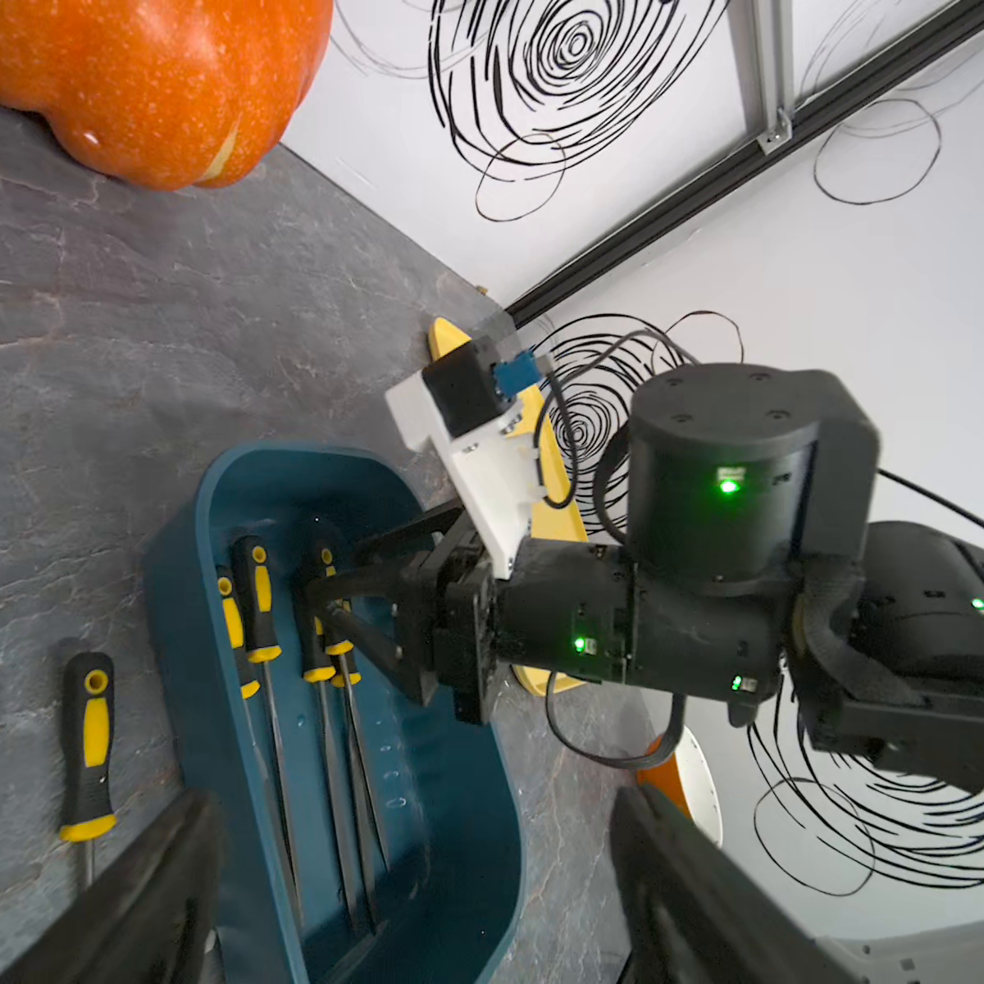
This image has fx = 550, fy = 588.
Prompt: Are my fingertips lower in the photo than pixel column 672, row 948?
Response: Nope.

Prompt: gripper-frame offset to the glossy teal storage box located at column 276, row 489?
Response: The gripper should go 77 mm left, 45 mm down and 210 mm forward.

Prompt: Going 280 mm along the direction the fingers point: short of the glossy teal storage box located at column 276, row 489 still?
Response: Nope

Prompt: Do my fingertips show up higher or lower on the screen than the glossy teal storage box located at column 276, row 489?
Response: In the 2D image, the fingertips appear lower than the glossy teal storage box located at column 276, row 489.

